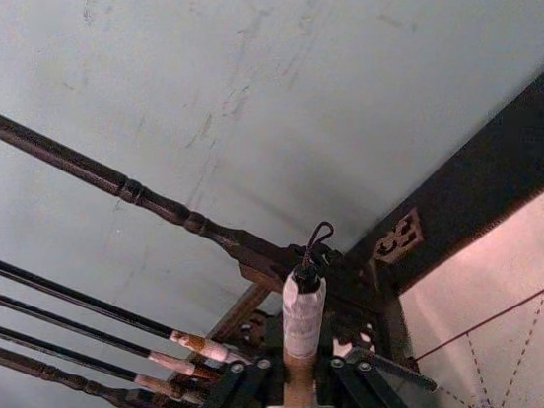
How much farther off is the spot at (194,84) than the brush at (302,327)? 0.158 metres.
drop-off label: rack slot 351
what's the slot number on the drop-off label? slot 351
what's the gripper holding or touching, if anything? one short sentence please it's holding a light brown stick with a white wrapped section and a dark cord loop at the tip.
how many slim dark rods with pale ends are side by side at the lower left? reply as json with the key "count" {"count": 3}
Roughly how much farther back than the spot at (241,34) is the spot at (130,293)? 0.215 metres.
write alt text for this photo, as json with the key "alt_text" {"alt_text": "a gripper holding a stick with a cord loop near a dark carved wooden rack, over a pale scuffed surface"}
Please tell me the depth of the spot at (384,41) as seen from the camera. 0.266 metres.
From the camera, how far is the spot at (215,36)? 0.274 metres.
